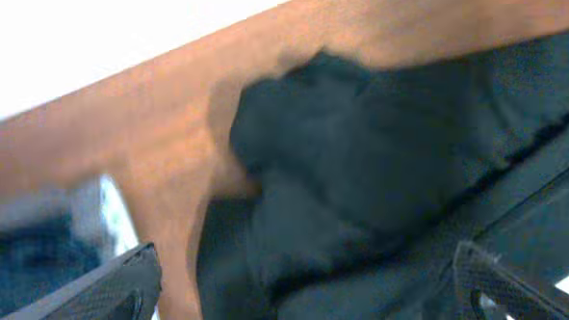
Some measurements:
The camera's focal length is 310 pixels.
The black fabric at (385, 137) within 22 centimetres of the fingers' ends? Answer yes or no.

no

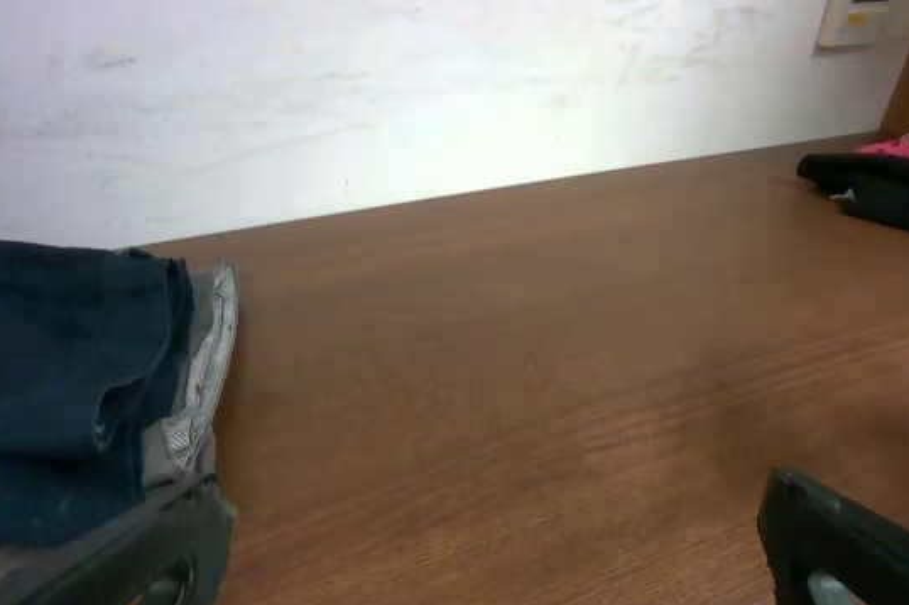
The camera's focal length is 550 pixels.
The navy garment at (49, 389) within 60 centimetres of the fingers' ends? Answer yes or no.

yes

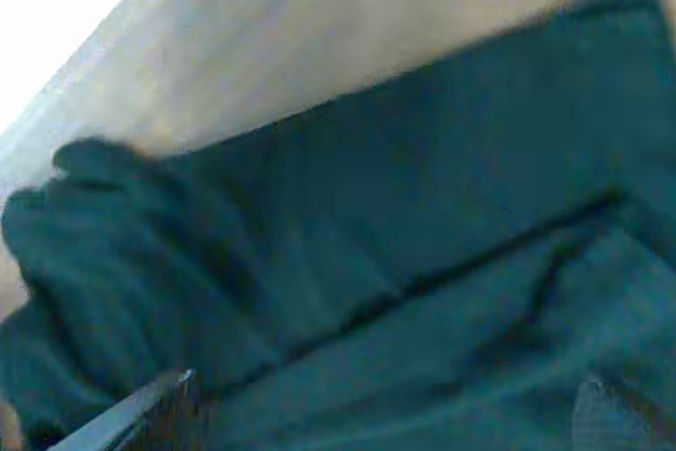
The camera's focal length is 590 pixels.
The shirt at (411, 206) within 40 centimetres of the fingers' ends? Answer yes or no.

yes

